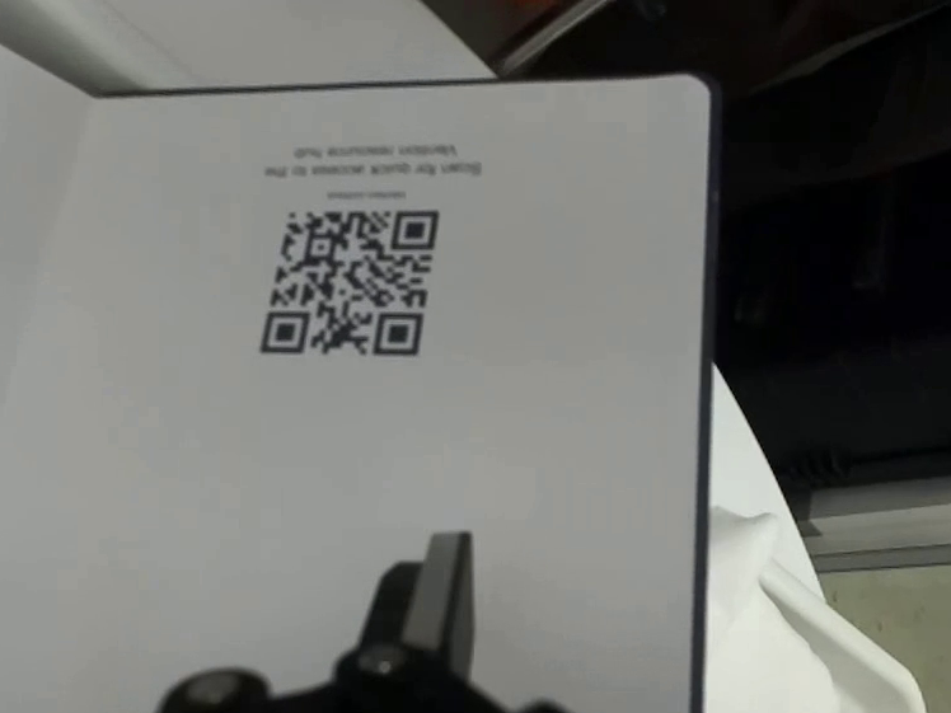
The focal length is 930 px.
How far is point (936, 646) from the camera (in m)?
2.141
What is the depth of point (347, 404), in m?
0.195
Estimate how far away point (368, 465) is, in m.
0.190
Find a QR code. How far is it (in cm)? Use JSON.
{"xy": [356, 256], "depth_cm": 20.5}
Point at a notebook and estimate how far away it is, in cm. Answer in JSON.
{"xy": [368, 351], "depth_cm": 19.8}
